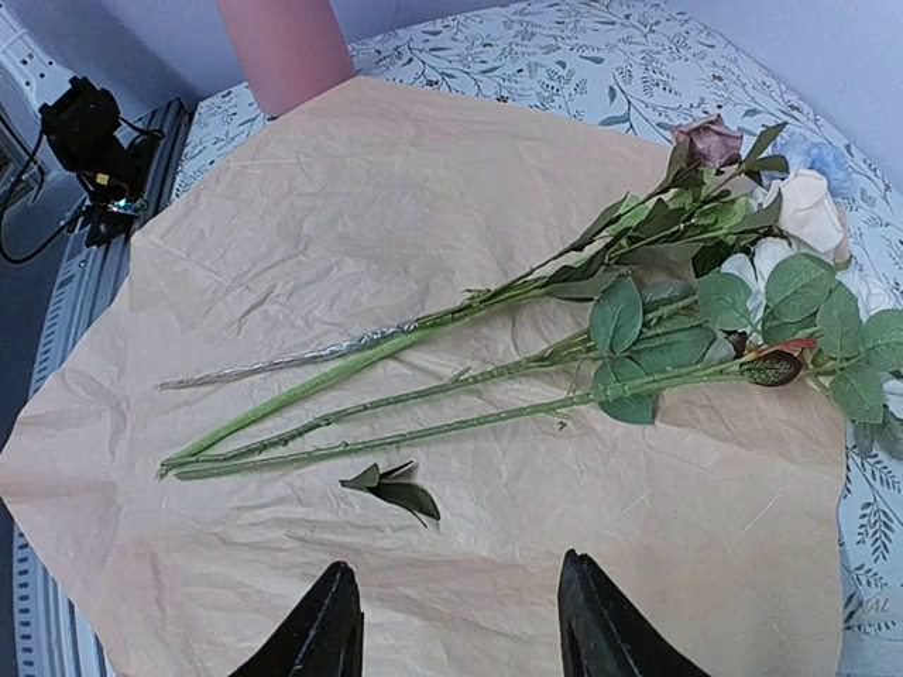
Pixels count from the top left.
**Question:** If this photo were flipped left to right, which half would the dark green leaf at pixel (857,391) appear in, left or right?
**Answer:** left

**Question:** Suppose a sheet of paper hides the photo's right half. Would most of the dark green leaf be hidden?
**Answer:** yes

